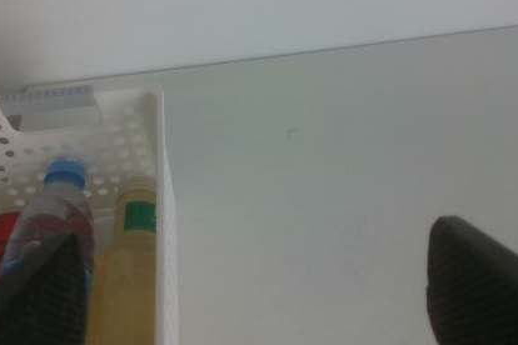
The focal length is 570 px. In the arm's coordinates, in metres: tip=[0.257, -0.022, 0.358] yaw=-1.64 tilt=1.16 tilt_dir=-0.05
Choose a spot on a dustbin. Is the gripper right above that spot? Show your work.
Dustbin: pixel (163, 206)
Spot straight below the gripper: below the image
Offset right in the image ≈ -0.069 m
Offset up in the image ≈ 0.159 m
Image right, in the arm's axes = (cos(yaw), sin(yaw)) = (cos(-1.64), sin(-1.64)) = (-0.069, -0.998)
Image up, in the arm's axes = (-sin(yaw), cos(yaw)) = (0.998, -0.069)
Move = offset right * image right + offset up * image up = -0.069 * (-0.069, -0.998) + 0.159 * (0.998, -0.069) = (0.163, 0.058) m
New position = tip + move = (0.257, -0.022) + (0.163, 0.058) = (0.420, 0.036) m
Length of the move = sqrt(0.163^2 + 0.058^2) = 0.173 m
Lined up (within 0.02 m)? 0.173 >= 0.02, so no
